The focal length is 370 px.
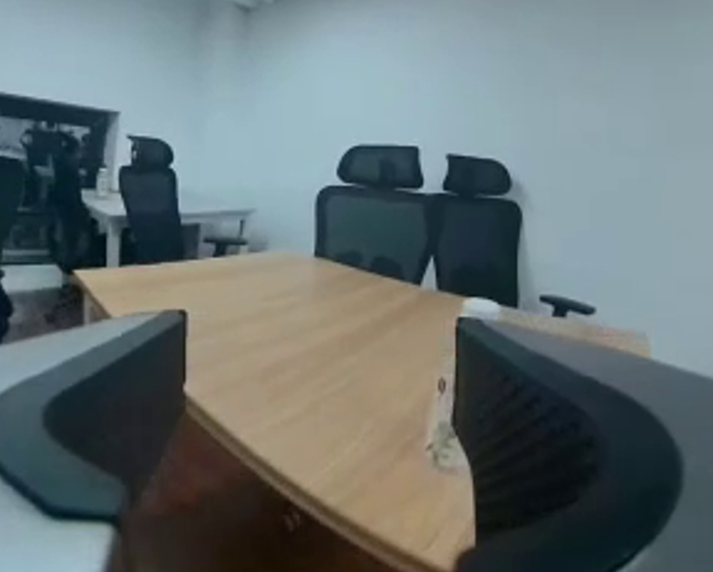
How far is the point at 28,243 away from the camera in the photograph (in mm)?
1920

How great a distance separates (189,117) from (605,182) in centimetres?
253.6

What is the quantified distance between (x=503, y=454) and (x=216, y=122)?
2.68 metres

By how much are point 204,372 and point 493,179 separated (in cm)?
137.0

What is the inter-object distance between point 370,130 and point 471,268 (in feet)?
2.84

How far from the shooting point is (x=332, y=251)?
142.9 centimetres

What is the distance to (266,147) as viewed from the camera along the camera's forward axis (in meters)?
2.21

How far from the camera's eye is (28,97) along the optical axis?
1484 millimetres

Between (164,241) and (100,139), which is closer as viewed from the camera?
(164,241)

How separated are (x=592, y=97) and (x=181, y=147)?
249.2 centimetres

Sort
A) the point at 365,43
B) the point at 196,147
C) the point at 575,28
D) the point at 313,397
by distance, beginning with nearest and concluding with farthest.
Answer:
the point at 313,397
the point at 575,28
the point at 365,43
the point at 196,147

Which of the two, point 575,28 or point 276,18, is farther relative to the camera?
point 276,18

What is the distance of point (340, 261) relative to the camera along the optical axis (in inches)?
56.21

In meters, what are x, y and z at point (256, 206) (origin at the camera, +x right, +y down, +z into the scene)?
(-0.655, -0.495, 2.353)

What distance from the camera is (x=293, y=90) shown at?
6.557 feet

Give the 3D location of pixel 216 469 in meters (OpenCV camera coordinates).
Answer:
(-0.458, 0.656, 1.278)

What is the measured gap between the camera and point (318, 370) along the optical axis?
2.081 feet

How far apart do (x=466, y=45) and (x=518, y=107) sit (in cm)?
38.2

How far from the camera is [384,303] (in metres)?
1.01

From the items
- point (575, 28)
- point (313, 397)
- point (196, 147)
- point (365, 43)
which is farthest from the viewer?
point (196, 147)

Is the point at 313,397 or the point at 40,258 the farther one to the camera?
the point at 40,258

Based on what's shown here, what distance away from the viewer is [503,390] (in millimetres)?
86

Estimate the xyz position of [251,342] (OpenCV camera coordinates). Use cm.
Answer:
(-18.4, 10.6, 67.6)
